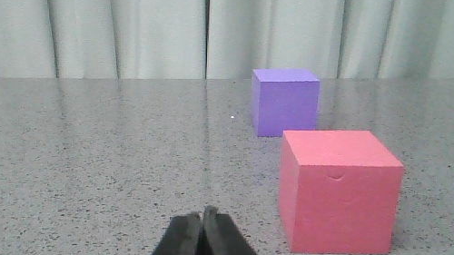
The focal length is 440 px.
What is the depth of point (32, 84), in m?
0.689
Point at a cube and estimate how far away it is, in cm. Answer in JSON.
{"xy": [340, 184], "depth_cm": 25.8}
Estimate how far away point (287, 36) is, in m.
0.707
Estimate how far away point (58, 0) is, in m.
0.697
